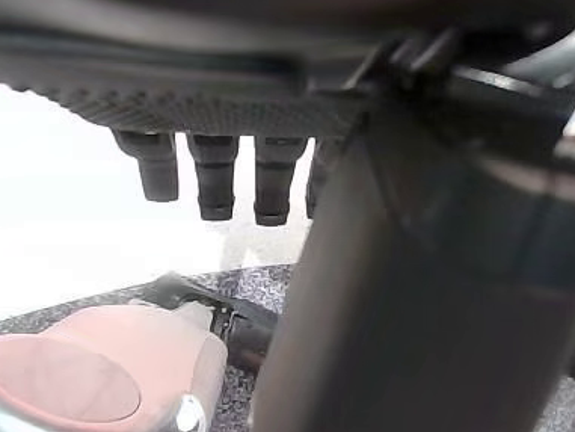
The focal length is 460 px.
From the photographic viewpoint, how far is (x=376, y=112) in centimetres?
6.5

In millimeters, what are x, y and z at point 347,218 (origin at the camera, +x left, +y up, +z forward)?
(-8, -1, 66)

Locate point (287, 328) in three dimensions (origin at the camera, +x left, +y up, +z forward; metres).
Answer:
(0.000, -0.019, 0.077)

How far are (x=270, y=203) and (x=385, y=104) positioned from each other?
134 mm

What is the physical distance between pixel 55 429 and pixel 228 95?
0.137 m

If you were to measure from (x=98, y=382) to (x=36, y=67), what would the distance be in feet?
0.510

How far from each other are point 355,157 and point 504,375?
0.115ft

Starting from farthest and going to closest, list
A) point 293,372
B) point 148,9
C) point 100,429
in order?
point 100,429, point 293,372, point 148,9

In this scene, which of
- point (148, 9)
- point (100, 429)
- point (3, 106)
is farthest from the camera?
point (3, 106)

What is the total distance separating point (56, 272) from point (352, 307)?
1.600 ft

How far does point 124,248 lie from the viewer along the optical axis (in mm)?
493

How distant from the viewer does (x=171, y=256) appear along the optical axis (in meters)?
0.502

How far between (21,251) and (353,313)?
1.651 ft

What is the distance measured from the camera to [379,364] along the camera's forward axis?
0.211ft

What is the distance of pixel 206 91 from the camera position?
2.58 inches

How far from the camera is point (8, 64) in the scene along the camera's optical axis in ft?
0.194

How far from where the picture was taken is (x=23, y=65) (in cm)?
5.9

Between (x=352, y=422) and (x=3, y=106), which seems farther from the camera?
(x=3, y=106)

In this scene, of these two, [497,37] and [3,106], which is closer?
[497,37]

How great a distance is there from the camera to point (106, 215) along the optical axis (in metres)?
0.493

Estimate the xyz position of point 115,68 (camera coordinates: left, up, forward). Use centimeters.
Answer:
(2.3, 1.9, 6.0)

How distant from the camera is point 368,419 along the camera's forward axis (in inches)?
2.60
